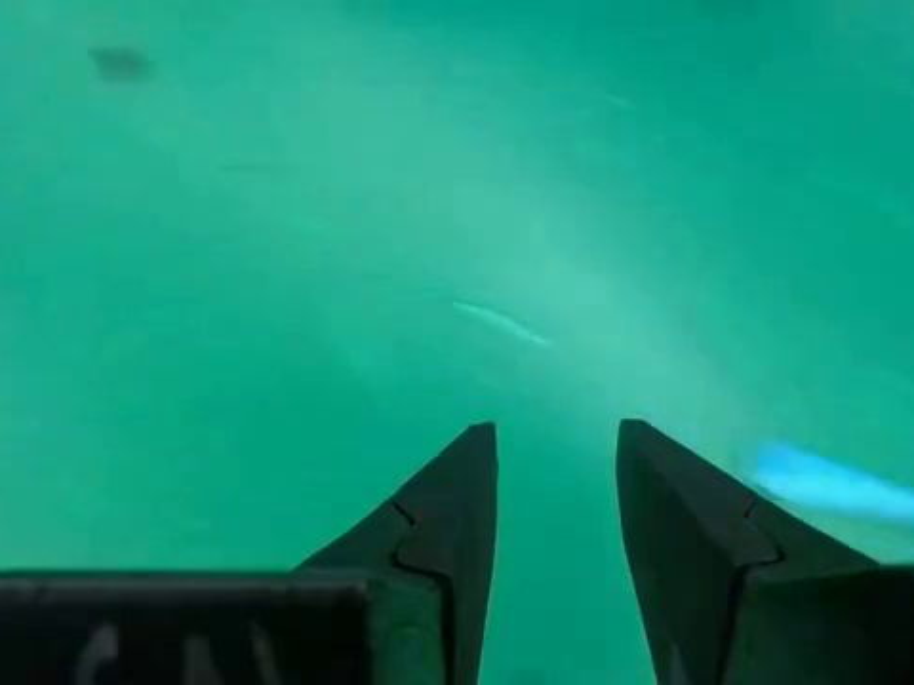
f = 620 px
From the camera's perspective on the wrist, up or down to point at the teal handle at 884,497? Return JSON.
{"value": "down"}
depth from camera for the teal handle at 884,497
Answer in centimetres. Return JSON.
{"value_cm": 21.4}
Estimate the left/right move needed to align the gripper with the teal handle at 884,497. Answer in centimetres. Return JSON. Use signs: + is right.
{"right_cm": 12.8}
